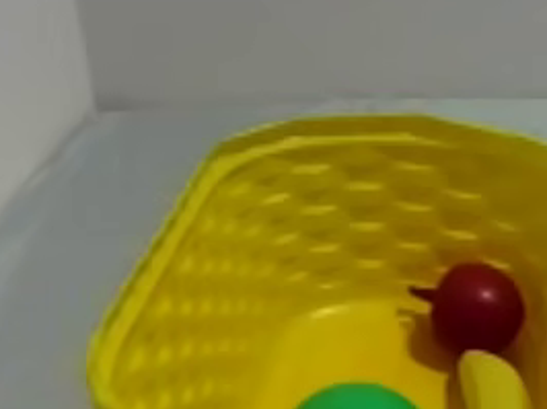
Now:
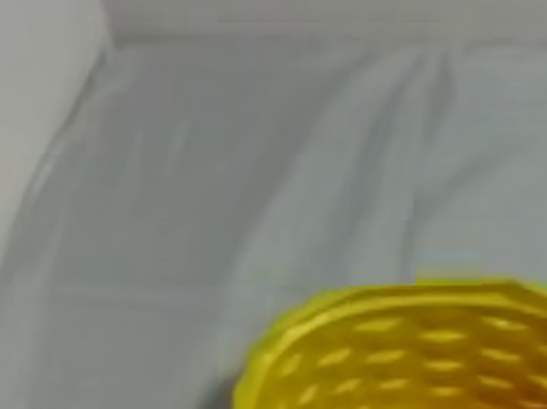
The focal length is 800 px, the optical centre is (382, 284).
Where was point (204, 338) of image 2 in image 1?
hidden
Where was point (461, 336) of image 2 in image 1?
[380, 186]
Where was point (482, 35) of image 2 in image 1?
[404, 92]
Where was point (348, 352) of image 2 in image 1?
[285, 197]
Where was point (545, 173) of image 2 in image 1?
hidden
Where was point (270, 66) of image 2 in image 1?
[229, 118]
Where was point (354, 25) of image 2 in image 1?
[299, 89]
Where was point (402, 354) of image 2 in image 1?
[331, 209]
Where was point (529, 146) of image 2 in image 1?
hidden
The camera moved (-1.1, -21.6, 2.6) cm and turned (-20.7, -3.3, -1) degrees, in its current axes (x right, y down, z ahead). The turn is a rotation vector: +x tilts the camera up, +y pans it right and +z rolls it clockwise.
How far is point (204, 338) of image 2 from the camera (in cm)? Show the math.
Match in image 1: hidden, so can't triangulate
Depth ≈ 44.0 cm
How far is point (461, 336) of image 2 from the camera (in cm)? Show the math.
Match in image 1: (380, 186)
Lens distortion: small
With the camera's turn undone = (380, 186) rotated by (20.7, 3.3, 1) degrees = (434, -136)
Parallax in y = -136 − 336 = -472 px
Pixels from centre = -136 − 284 = -420 px
Depth = (focal length × move down − pixels from centre × move ahead) / parallax = (800 × (-21.6) − (-420) × 2.6) / (-472) = (-17280 − (-1092)) / (-472) = -16188 / (-472) = 34.3 cm
